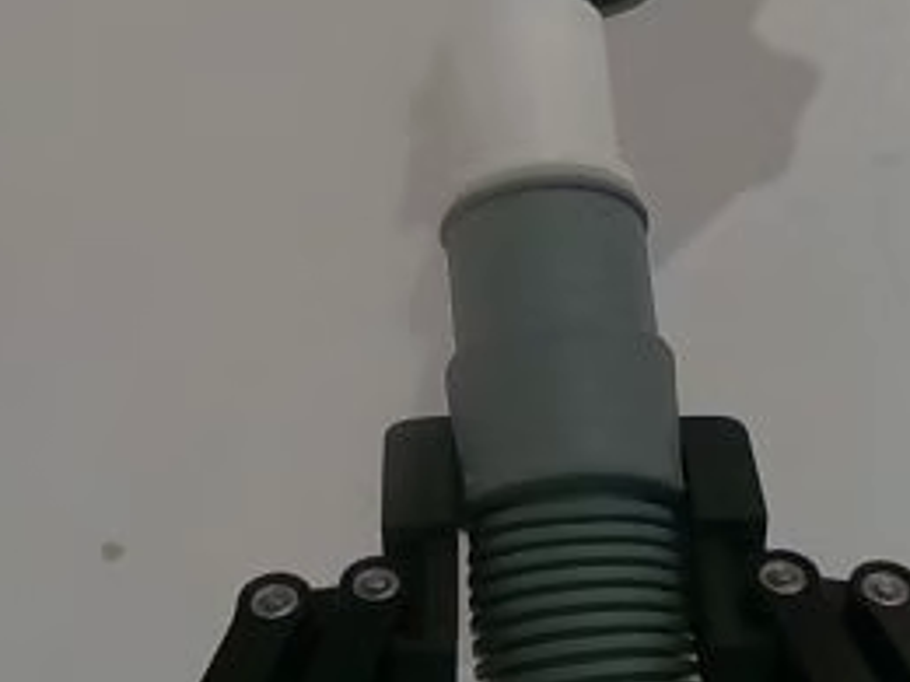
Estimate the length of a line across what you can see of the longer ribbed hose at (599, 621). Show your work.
Actual span: about 2.1 cm
Endpoints: (477, 632), (682, 615)
Span in the image = sqrt((682 - 477)^2 + (632 - 615)^2) = 206 px
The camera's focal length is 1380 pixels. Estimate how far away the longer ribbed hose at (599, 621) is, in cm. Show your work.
Depth = focal length * actual span / span in the image = 1380 * 2.1 / 206 = 14.1 cm
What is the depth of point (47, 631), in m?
0.264
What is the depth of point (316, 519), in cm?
26.5
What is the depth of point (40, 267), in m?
0.315
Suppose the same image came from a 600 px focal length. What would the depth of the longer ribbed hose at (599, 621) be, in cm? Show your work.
Depth = focal length * actual span / span in the image = 600 * 2.1 / 206 = 6.1 cm
